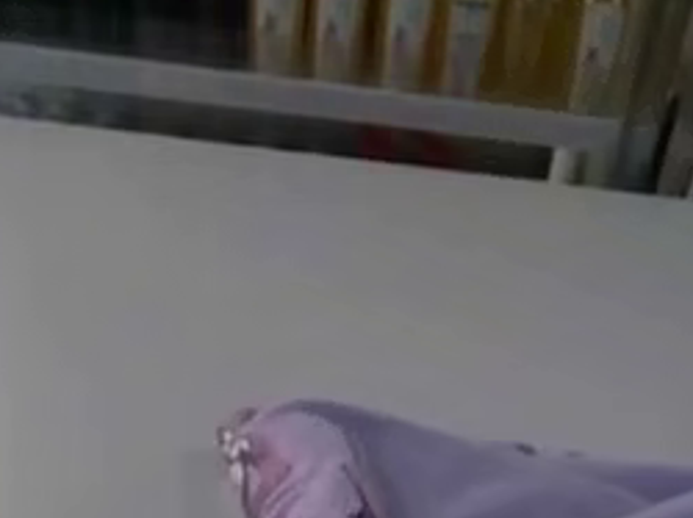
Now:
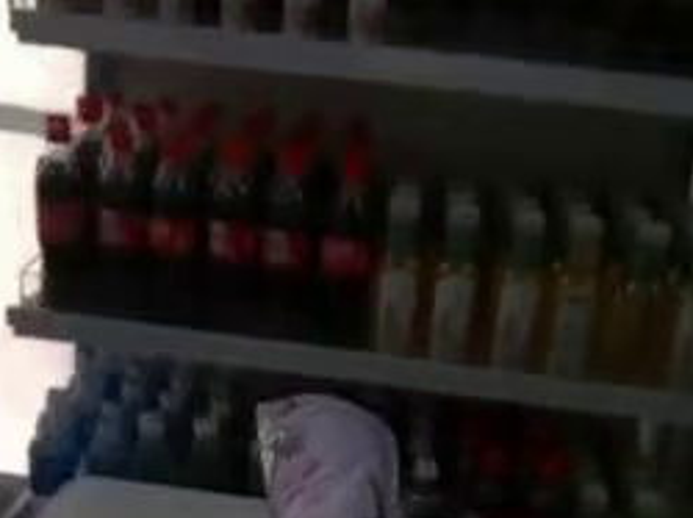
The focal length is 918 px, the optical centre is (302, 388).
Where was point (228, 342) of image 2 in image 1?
[91, 58]
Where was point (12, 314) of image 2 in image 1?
out of view
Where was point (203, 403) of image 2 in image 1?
hidden
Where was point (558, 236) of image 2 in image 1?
out of view
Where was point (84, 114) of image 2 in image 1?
out of view
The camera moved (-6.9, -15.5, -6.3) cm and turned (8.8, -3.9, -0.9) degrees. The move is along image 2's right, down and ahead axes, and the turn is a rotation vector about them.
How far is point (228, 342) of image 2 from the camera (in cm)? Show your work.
In image 1: (91, 58)
Lens distortion: small
Without the rotation = (91, 58) rotated by (-8.8, 3.9, 0.9) degrees = (167, 211)
Parallax in y = 211 - 342 = -131 px
Pixels from centre = 211 - 388 = -177 px
Depth = (focal length × move down - pixels from centre × move ahead) / parallax = (918 × (-15.5) - (-177) × (-6.3)) / (-131) = (-14229 - 1115.1) / (-131) = -15344.1 / (-131) = 117.1 cm
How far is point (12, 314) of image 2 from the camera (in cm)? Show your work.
In image 1: out of view, so can't triangulate
Estimated depth ≈ 120.0 cm
